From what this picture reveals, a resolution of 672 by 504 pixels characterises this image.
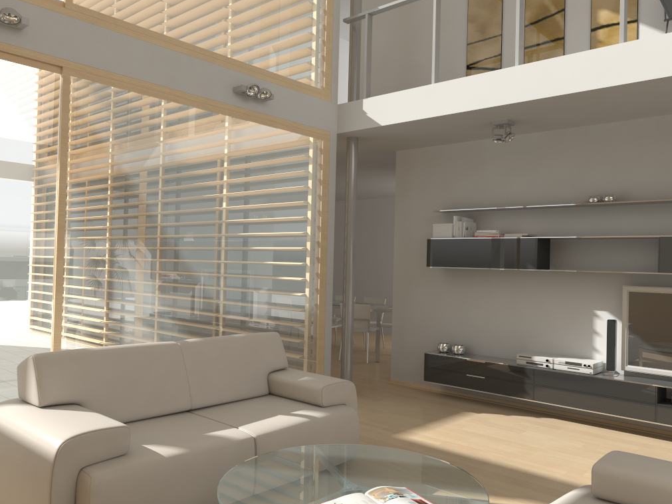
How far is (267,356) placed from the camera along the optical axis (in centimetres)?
421

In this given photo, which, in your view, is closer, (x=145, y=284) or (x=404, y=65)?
(x=145, y=284)

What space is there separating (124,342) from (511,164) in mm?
3999

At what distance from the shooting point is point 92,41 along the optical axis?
13.6ft

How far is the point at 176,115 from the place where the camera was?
15.2 ft

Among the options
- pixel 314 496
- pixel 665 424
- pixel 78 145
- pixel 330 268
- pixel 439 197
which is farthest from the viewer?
pixel 439 197

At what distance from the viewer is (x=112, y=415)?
3266 millimetres

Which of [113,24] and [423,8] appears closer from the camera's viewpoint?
[113,24]

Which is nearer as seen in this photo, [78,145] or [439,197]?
[78,145]

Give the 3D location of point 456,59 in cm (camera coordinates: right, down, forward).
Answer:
(131, -209, 641)

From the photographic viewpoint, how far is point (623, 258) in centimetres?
521

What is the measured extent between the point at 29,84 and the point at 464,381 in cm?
454

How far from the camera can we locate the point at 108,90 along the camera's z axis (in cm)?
423

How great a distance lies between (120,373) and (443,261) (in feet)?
11.9

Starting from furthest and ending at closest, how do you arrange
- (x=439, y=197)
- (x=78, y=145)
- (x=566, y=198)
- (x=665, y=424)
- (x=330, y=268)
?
1. (x=439, y=197)
2. (x=330, y=268)
3. (x=566, y=198)
4. (x=665, y=424)
5. (x=78, y=145)

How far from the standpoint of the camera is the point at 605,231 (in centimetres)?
531

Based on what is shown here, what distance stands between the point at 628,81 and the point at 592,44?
1.45 metres

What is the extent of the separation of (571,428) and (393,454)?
2.66 meters

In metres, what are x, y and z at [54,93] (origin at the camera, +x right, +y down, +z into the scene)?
(-1.90, -1.07, 3.97)

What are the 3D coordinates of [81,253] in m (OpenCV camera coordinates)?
(-1.77, 0.01, 4.09)

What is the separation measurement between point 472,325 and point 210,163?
10.4 ft

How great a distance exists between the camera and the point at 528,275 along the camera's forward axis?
5786 mm

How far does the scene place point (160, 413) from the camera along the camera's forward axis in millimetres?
3484
